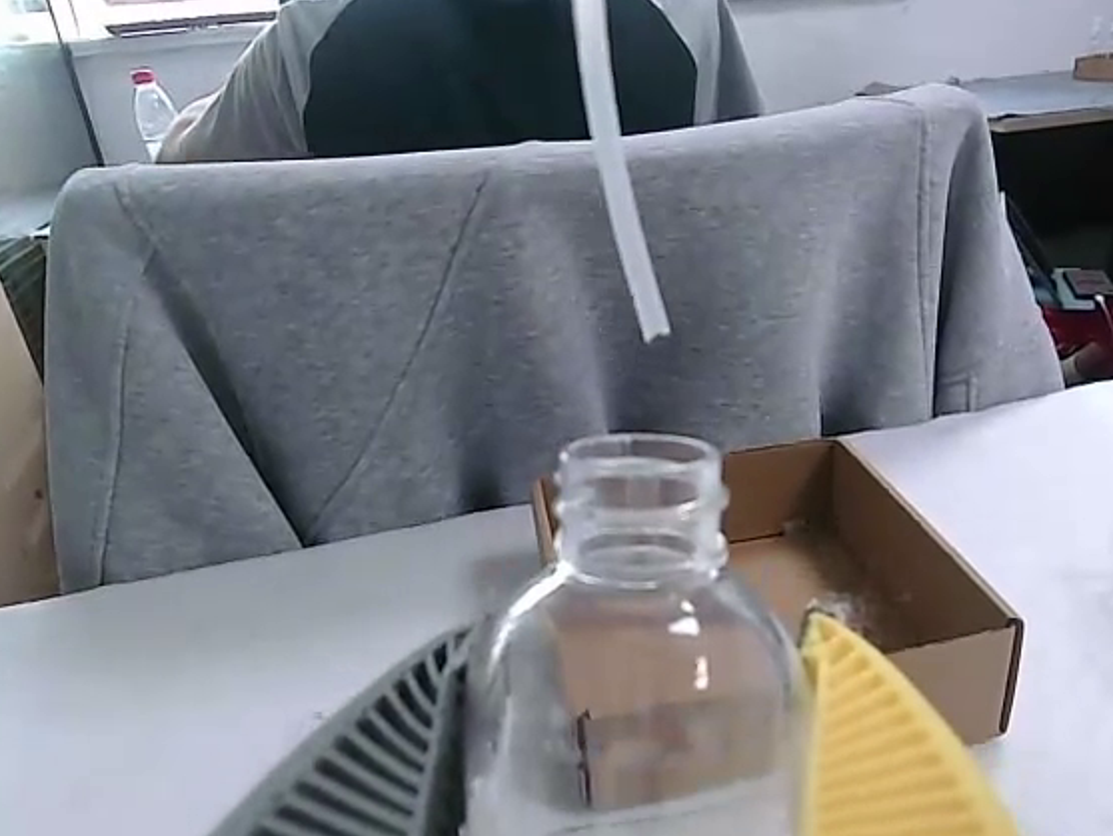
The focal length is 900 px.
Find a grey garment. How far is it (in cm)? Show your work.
Location: (302, 355)
Opposite edges: (48, 388), (1000, 205)
Apparent span = √((1000 − 48)² + (388 − 205)²) = 969 px
Real span ≈ 49.7 cm
Depth = focal length × real span ÷ apparent span = 900 × 49.7 ÷ 969 = 46.2 cm
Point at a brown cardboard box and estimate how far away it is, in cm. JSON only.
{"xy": [8, 557], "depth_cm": 98.9}
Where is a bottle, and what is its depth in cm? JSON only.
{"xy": [154, 111], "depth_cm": 167.8}
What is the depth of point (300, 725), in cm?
37.0
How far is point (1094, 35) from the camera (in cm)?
232.0
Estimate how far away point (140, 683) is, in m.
0.406
